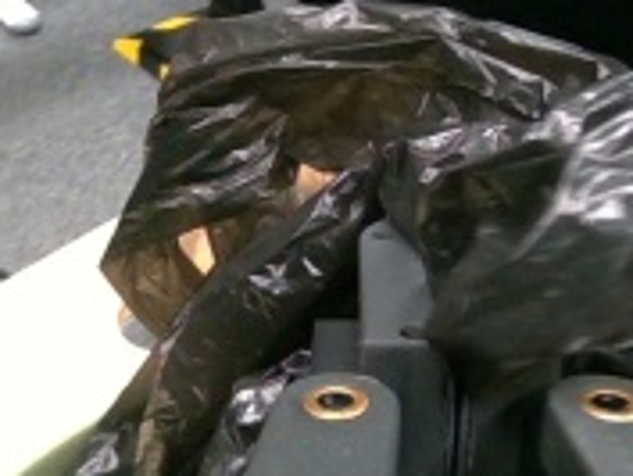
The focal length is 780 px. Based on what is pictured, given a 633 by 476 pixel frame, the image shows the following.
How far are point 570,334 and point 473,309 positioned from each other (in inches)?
0.42

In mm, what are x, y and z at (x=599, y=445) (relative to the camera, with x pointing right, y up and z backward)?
(25, -19, -68)

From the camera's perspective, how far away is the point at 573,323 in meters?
0.08

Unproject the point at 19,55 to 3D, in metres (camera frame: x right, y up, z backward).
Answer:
(-0.647, 0.400, -1.740)

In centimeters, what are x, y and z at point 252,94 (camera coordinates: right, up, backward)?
(-1.3, 3.0, -16.4)

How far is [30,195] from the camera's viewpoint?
145.8 cm

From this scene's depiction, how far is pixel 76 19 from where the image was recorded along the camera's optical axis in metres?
1.87

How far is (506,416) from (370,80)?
88 mm

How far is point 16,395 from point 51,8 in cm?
163.4

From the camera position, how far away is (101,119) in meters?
1.63

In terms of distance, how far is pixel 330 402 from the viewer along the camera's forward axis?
7.7 cm

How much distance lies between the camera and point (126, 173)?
152.7 centimetres

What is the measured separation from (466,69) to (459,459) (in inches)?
3.36

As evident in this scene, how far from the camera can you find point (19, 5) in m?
1.81

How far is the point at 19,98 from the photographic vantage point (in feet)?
5.38

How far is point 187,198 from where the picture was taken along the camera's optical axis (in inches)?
6.52
